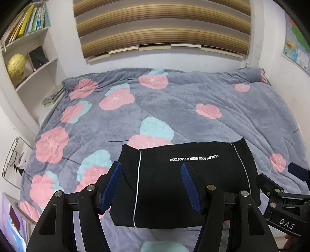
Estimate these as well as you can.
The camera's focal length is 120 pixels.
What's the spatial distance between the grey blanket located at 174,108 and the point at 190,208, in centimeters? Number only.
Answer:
49.2
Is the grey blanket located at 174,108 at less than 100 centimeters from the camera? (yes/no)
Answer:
yes
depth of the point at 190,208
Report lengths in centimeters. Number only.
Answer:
27.8
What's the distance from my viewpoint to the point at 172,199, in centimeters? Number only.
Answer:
30.0
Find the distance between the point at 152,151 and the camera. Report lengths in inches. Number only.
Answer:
16.4
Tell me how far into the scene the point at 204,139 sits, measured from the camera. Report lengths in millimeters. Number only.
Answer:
503
